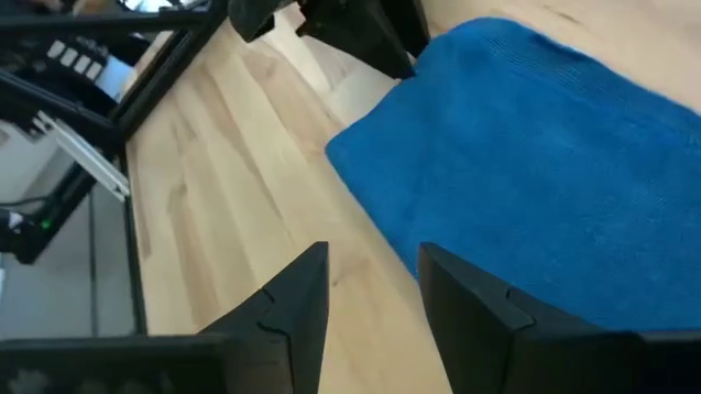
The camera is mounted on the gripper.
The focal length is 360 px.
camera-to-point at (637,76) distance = 182 millimeters.
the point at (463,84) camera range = 236 millimeters.
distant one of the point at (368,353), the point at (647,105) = The point at (368,353).
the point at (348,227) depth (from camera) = 253 millimeters.
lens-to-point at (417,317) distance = 204 millimeters.
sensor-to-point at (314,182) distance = 288 millimeters.
